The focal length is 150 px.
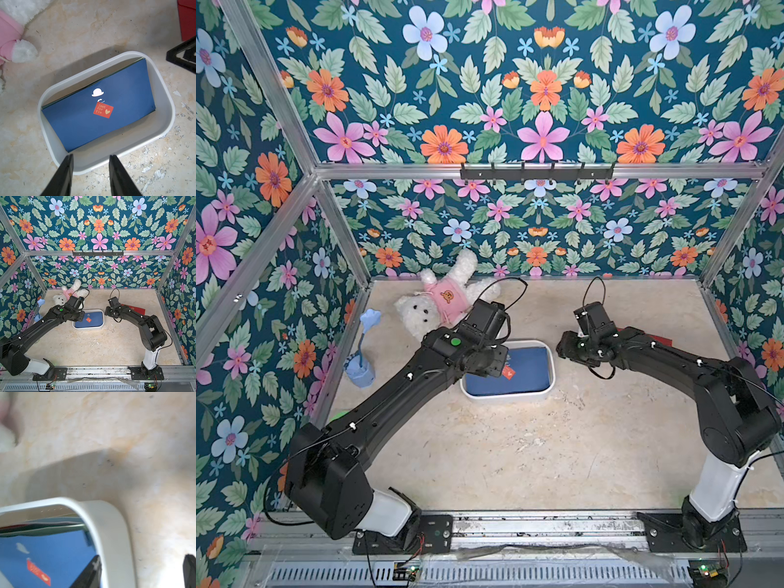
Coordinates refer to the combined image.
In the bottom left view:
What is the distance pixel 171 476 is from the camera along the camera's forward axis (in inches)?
5.68

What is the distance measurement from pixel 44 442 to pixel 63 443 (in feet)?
0.145

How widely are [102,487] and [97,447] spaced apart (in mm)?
51

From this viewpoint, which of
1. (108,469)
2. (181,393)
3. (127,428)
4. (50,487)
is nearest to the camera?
(181,393)

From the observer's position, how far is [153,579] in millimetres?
164

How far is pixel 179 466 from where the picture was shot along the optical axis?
138 mm

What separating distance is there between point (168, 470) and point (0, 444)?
0.297 meters

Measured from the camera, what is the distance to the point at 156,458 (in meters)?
0.154

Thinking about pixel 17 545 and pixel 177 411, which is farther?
pixel 17 545

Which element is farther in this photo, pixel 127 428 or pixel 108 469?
pixel 108 469

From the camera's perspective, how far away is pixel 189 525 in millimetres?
136

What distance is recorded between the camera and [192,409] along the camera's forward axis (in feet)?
0.418

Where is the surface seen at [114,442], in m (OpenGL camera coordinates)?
(0.022, 0.056, -0.188)

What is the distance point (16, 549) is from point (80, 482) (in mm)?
99

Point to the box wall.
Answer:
[115, 533]

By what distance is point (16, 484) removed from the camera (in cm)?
33.2

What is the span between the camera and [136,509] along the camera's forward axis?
173 millimetres

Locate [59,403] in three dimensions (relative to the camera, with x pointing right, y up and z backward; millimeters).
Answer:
(-56, 127, -249)
